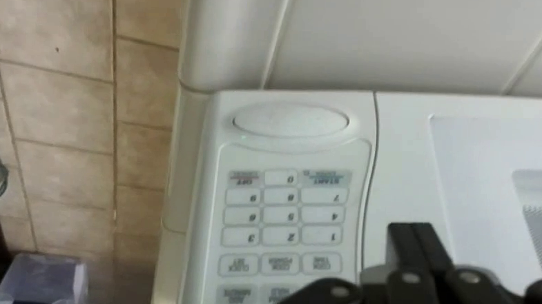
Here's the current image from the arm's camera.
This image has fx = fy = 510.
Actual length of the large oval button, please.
around 6.5 cm
